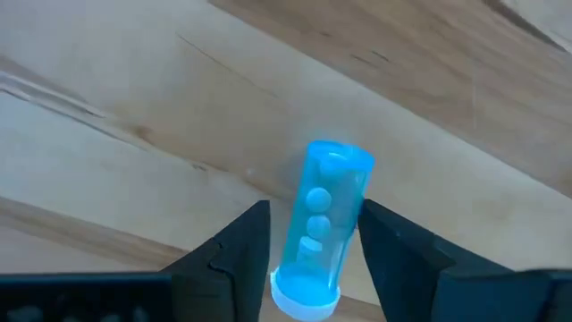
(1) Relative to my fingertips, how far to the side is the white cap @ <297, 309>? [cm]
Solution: left: 0.8 cm
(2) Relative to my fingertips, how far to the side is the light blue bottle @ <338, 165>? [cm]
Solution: right: 0.5 cm
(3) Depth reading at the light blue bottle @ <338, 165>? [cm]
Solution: about 9.7 cm
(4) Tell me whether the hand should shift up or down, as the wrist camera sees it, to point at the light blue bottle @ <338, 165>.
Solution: up
